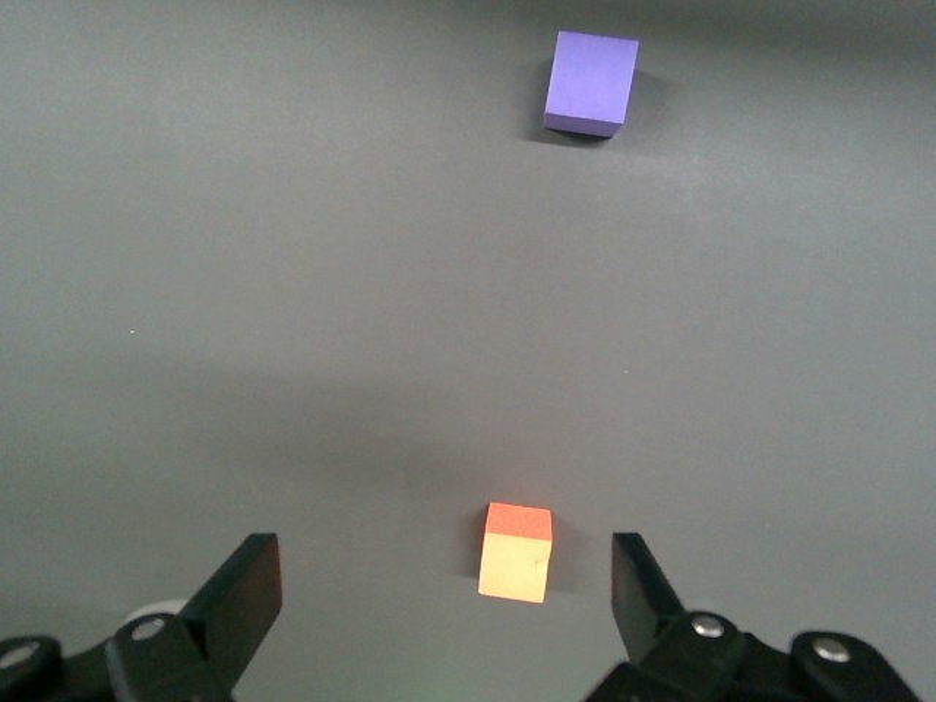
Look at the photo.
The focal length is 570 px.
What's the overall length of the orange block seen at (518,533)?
That's around 85 millimeters.
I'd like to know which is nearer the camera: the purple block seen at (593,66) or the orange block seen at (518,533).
Closer: the purple block
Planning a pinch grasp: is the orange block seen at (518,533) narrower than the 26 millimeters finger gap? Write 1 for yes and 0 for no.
0
